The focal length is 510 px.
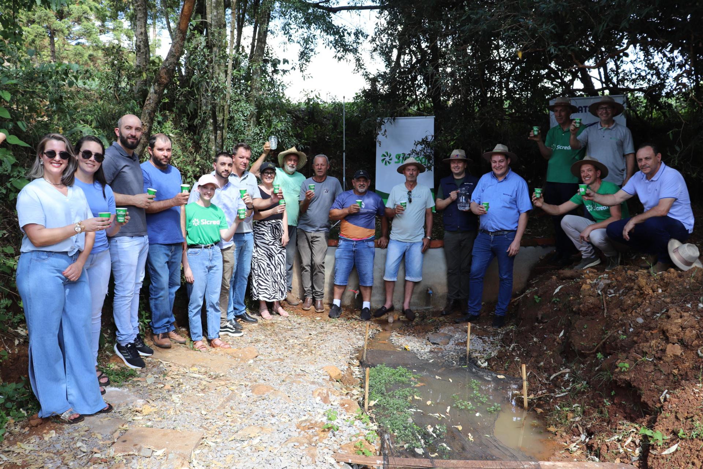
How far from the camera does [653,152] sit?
516cm

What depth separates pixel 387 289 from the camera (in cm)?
691

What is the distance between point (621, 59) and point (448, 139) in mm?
2672

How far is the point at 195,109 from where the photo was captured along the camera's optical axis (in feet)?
27.0

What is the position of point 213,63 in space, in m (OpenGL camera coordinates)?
(-2.15, 2.65, -7.84)

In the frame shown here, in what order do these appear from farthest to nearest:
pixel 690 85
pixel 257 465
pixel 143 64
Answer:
pixel 143 64 > pixel 690 85 > pixel 257 465

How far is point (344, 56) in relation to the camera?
9.10 meters

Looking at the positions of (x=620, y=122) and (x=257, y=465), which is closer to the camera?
(x=257, y=465)

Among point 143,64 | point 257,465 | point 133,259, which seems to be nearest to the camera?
point 257,465

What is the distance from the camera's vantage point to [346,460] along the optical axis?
337cm

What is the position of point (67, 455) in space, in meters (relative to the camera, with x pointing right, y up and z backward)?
(-1.77, -1.38, -3.15)

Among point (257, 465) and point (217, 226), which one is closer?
point (257, 465)

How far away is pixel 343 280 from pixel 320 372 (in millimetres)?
2160

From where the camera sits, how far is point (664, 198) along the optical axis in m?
5.12

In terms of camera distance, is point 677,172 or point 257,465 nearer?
point 257,465

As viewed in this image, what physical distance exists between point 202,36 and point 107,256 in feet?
16.4

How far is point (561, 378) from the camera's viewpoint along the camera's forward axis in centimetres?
467

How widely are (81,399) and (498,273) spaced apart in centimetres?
488

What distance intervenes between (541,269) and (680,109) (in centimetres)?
325

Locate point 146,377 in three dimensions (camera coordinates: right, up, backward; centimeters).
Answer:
(-178, -124, -438)

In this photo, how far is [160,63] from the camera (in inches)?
352

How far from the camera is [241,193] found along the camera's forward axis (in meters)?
5.59

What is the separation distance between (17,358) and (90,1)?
68.5 ft
